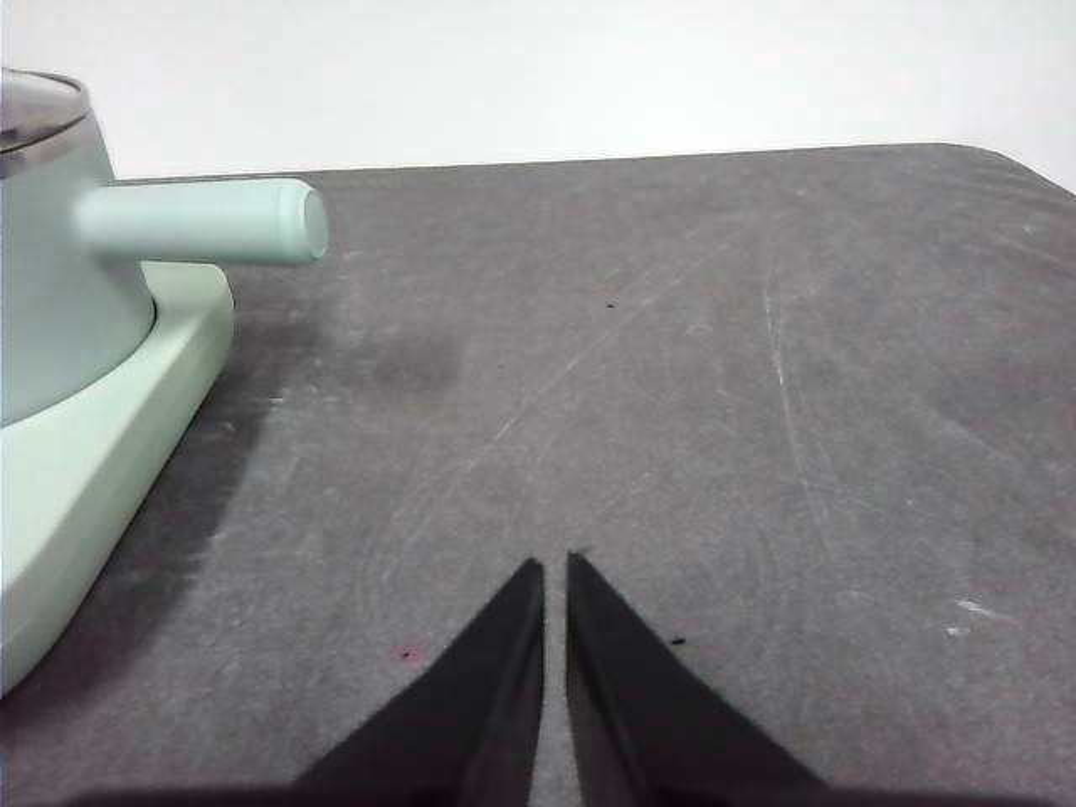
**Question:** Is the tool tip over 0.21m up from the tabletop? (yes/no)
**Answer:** no

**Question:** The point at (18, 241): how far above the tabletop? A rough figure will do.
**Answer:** about 0.11m

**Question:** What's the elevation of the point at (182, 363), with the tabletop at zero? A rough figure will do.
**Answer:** about 0.05m

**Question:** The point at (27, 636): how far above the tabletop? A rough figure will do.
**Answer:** about 0.04m

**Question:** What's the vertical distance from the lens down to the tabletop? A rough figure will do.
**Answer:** about 0.21m

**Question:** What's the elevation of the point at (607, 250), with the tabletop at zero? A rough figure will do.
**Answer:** about 0.00m

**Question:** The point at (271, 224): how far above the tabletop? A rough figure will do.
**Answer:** about 0.11m

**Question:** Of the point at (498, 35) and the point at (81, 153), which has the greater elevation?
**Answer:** the point at (81, 153)

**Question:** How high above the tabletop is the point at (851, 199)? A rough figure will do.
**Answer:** about 0.00m

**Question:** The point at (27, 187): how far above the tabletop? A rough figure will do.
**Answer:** about 0.13m

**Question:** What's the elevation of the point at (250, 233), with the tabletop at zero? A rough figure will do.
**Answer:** about 0.11m

